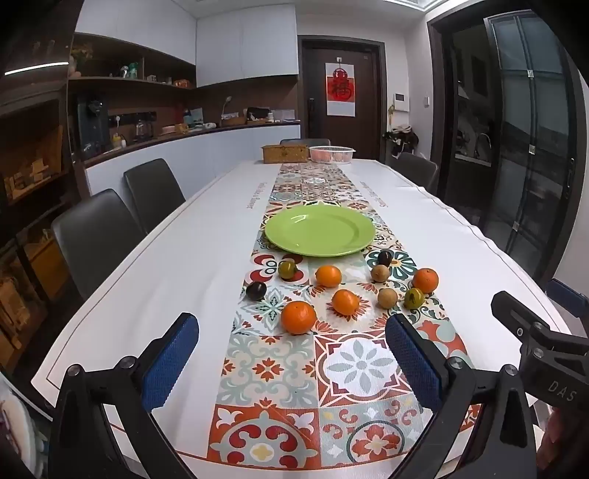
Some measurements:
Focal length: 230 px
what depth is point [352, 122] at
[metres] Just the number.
2.304
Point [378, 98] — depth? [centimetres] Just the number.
206.4
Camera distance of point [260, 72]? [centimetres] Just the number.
164.4
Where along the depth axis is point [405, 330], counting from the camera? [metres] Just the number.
0.087
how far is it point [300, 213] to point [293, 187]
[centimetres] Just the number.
29.1
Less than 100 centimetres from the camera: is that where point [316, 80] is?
no
